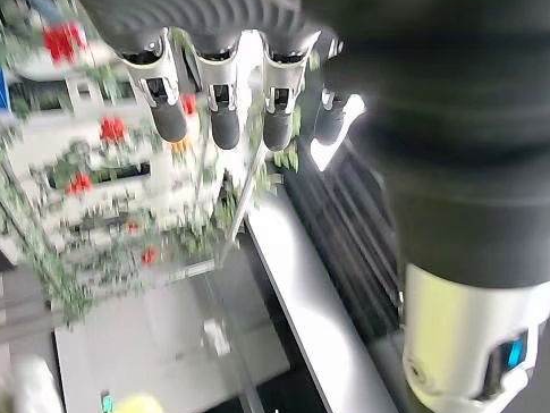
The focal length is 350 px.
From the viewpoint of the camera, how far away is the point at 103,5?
0.08 m

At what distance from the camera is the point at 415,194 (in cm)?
6.9

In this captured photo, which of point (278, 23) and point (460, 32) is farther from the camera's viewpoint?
point (278, 23)

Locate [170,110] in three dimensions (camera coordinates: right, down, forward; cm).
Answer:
(-4.8, -4.3, 16.9)

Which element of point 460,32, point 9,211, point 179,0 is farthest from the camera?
point 9,211

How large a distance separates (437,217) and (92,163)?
1.20m

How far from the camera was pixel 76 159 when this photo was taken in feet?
3.52

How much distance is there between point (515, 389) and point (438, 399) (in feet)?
0.07

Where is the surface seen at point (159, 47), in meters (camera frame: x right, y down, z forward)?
(-0.040, -0.054, 0.129)

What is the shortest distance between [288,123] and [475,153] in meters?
0.14

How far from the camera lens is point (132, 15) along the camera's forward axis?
0.08 metres

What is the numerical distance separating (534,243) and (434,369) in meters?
0.05

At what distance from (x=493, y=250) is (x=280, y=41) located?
96 millimetres

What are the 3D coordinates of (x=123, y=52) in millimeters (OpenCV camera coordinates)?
(-49, -49, 121)

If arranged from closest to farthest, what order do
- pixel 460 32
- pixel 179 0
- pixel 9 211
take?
pixel 460 32 → pixel 179 0 → pixel 9 211

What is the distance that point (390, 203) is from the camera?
0.257 ft

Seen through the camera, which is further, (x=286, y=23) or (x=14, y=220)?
(x=14, y=220)

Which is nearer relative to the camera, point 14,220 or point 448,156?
point 448,156

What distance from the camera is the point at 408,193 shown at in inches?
2.78

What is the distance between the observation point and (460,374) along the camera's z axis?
0.09 metres

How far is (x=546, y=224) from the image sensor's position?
6.2 cm

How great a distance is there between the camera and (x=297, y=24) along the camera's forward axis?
77mm

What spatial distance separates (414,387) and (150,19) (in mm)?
118
